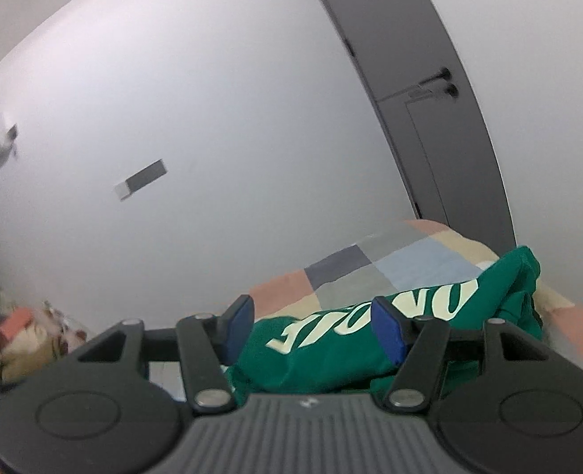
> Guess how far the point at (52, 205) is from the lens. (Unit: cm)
167.2 centimeters
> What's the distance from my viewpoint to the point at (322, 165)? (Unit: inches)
71.8 inches
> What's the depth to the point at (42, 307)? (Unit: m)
1.775 meters
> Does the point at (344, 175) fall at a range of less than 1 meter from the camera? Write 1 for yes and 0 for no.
0
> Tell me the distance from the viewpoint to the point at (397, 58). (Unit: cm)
124.6 centimeters
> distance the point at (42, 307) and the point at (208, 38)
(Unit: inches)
80.6 inches
